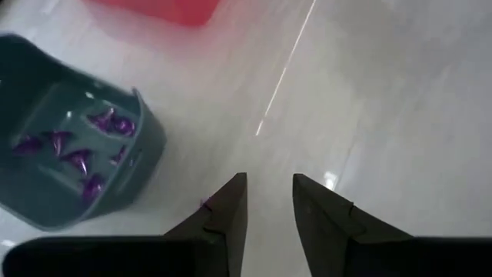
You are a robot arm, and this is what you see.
1. Give the coordinates of the small purple trinket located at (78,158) relative to where the fingertips meet when the gripper is closed, in m, camera axes x right, y down, z forward.
-0.158, -0.004, 0.105
